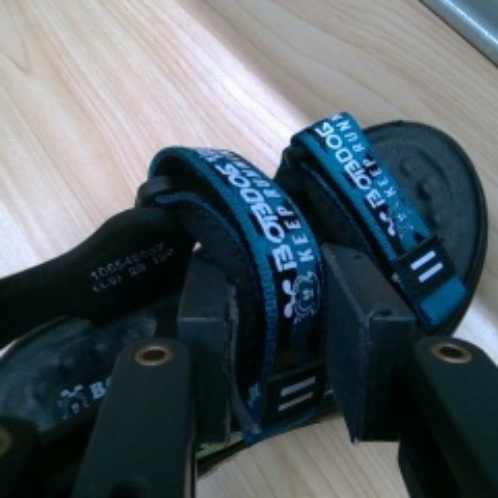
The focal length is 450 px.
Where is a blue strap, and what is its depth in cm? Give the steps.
Pixel: (349, 171)
Edges: (305, 129), (462, 301)
Span in the image = sqrt((462 - 305)**2 + (301 - 129)**2) = 233 px
Actual span ~ 5.9 cm
Distance from the camera = focal length * actual span / span in the image = 450 * 5.9 / 233 = 11.4 cm
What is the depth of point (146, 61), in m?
0.217
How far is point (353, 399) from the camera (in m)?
0.076
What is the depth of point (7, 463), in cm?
5.2
